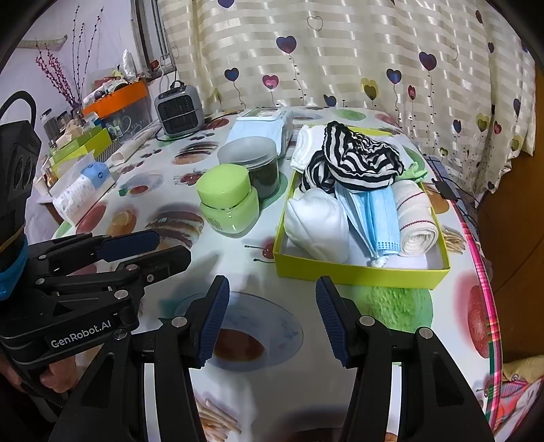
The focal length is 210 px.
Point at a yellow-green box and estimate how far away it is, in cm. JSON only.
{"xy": [360, 274], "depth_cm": 14.9}
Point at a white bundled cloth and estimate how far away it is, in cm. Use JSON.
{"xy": [318, 220], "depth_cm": 15.1}
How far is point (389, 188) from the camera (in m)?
0.169
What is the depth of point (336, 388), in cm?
11.0
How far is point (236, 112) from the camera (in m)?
0.574
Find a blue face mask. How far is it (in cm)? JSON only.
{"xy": [377, 218], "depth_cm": 15.8}
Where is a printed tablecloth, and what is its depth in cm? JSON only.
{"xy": [244, 268], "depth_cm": 19.2}
